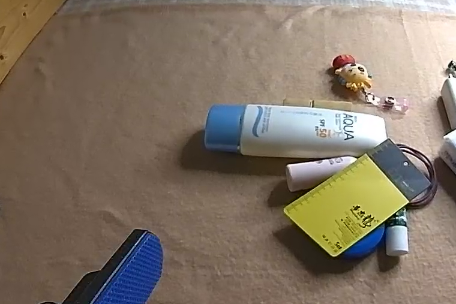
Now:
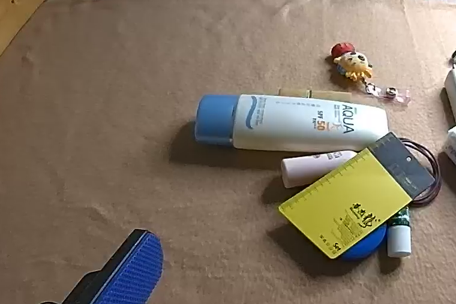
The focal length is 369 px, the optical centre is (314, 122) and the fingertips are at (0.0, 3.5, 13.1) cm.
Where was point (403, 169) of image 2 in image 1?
[401, 174]
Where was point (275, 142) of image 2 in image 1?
[280, 149]
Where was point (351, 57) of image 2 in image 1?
[352, 68]
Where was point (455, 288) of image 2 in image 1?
[451, 285]
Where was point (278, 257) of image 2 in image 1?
[283, 256]
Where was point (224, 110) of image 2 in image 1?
[232, 119]
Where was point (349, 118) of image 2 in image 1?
[349, 126]
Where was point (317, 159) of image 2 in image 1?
[320, 164]
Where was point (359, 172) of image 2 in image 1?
[358, 176]
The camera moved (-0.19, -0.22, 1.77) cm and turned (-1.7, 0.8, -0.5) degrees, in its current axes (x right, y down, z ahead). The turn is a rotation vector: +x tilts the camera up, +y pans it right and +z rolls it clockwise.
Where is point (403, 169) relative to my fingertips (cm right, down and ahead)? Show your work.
Match in image 1: (401, 174)
Lens distortion: small
Without the rotation = (401, 174) rotated by (1.7, -0.8, 0.5) degrees = (395, 163)
Disparity in x = 395 - 403 = -8 px, too small to triangulate
Estimated depth ≈ 25.2 cm
Right of the camera ≈ 6.2 cm
Down from the camera ≈ 3.3 cm
Offset = (right, down, depth) - fingertips = (6.2, 3.3, 25.2) - (0.0, 3.5, 13.1) = (6.2, -0.2, 12.1) cm
Between the fingers? no
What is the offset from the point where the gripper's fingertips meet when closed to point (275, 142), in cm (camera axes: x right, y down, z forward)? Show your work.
Match in image 1: (280, 149)
Lens distortion: small
Without the rotation = (280, 149) rotated by (1.7, -0.8, 0.5) degrees = (275, 138)
Disparity in y = 138 - 142 = -4 px, too small to triangulate
Estimated depth ≈ 26.3 cm
Right of the camera = (x - centre x) × depth / focal length = (275 - 314) × 26.3 / 369 = -2.8 cm
Down from the camera = (y - centre y) × depth / focal length = (142 - 122) × 26.3 / 369 = 1.4 cm
Offset = (right, down, depth) - fingertips = (-2.8, 1.4, 26.3) - (0.0, 3.5, 13.1) = (-2.8, -2.1, 13.2) cm
Between the fingers? no
